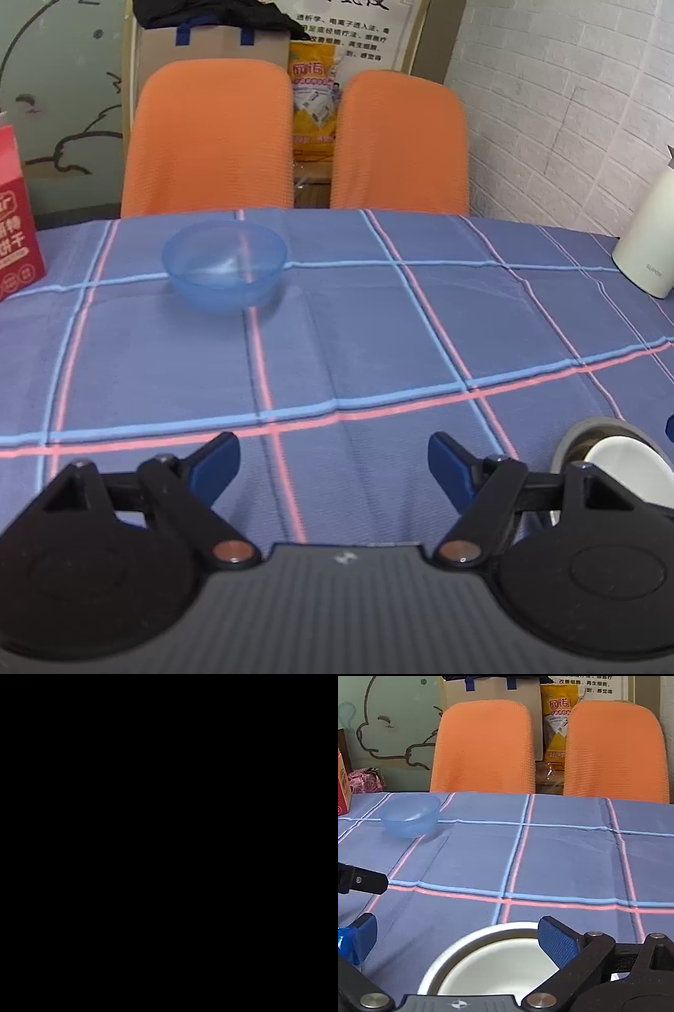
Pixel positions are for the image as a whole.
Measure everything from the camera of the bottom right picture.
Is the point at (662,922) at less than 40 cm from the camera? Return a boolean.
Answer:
true
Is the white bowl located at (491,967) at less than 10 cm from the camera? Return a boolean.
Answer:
false
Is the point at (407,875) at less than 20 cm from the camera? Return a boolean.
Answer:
false
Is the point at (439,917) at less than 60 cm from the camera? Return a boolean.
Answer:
true
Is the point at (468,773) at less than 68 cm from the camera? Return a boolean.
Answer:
false
